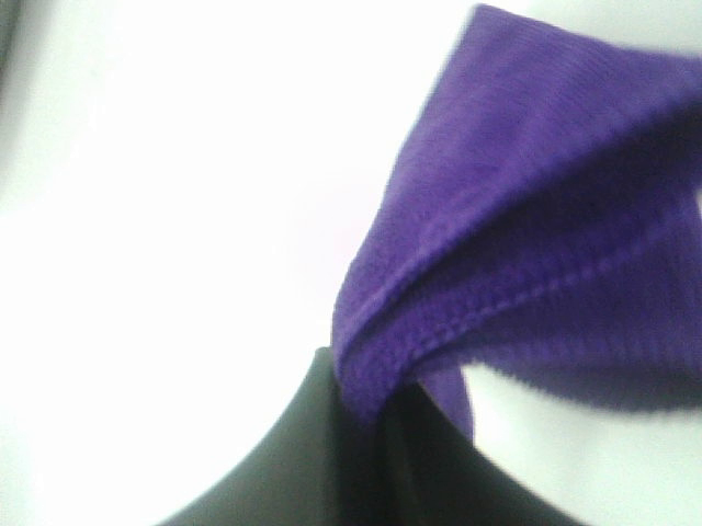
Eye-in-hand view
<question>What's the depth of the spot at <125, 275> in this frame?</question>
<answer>Looks like 33.0 centimeters.</answer>
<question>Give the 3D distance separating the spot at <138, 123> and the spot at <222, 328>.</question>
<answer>Around 13.0 centimeters, point to point.</answer>
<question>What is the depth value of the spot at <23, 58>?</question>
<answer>Around 35.1 centimeters.</answer>
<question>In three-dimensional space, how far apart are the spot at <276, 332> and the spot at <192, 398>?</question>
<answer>Roughly 6.8 centimeters in a straight line.</answer>
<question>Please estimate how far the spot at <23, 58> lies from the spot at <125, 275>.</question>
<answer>Estimated: 15.6 centimeters.</answer>
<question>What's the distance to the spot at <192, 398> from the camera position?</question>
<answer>It's 31.8 centimeters away.</answer>
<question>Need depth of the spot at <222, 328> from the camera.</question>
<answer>Depth: 31.1 centimeters.</answer>
